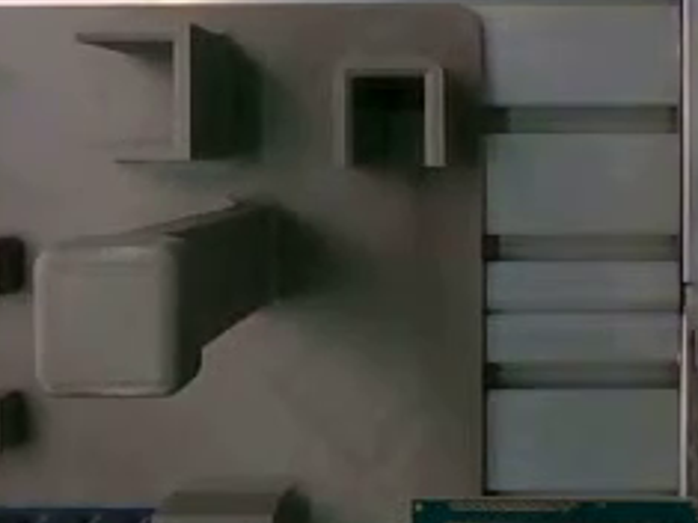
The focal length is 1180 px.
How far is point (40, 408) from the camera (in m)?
0.361
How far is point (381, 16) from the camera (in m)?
0.362
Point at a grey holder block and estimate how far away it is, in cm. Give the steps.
Position in the image: (126, 310)
Edge pixels: (144, 231), (177, 388)
Size in pixels = √((177 − 144)² + (388 − 231)²) = 160 px
Physical size ≈ 3.0 cm
Distance from the camera = focal length × physical size / size in pixels = 1180 × 3.0 / 160 = 22.1 cm
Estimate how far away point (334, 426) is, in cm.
36.1
